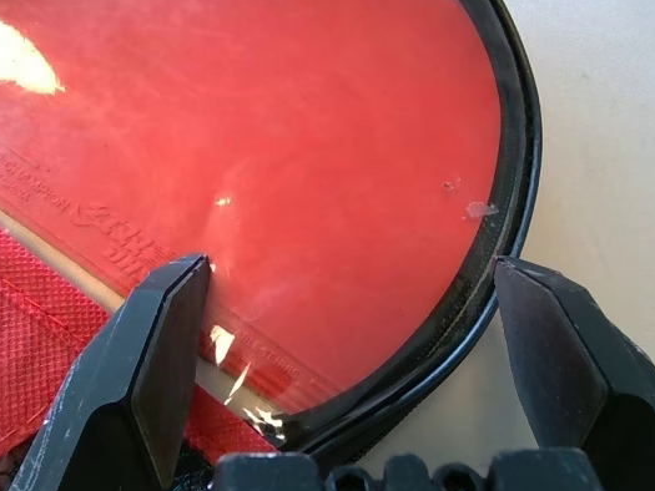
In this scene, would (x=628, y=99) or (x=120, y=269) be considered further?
(x=628, y=99)

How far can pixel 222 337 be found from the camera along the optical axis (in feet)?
0.381

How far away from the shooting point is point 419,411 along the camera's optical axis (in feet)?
0.415

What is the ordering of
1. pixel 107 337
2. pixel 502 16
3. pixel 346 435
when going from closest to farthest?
pixel 107 337, pixel 346 435, pixel 502 16

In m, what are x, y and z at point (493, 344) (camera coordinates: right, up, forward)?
(0.045, -0.027, 0.135)

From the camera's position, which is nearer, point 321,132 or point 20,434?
point 20,434

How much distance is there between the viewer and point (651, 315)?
0.485ft

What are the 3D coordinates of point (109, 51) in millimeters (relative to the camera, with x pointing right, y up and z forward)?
(-60, 54, 133)

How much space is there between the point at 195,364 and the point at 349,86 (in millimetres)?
88

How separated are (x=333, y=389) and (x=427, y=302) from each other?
32 millimetres

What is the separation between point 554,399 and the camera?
9.0 cm

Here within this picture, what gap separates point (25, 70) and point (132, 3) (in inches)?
1.39

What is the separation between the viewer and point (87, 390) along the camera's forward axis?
7.2cm

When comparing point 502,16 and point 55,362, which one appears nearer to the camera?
point 55,362

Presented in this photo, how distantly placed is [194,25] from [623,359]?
132 millimetres

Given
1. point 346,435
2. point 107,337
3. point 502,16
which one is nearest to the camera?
point 107,337

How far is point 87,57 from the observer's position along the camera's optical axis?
13.1 cm

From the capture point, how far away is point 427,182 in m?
0.137

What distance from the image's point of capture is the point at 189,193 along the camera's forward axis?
12.6 centimetres

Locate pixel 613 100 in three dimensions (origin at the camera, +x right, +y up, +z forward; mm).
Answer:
(96, 49, 166)

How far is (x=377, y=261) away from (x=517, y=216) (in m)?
0.042

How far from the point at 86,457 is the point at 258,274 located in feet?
0.208

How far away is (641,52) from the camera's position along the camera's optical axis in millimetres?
174
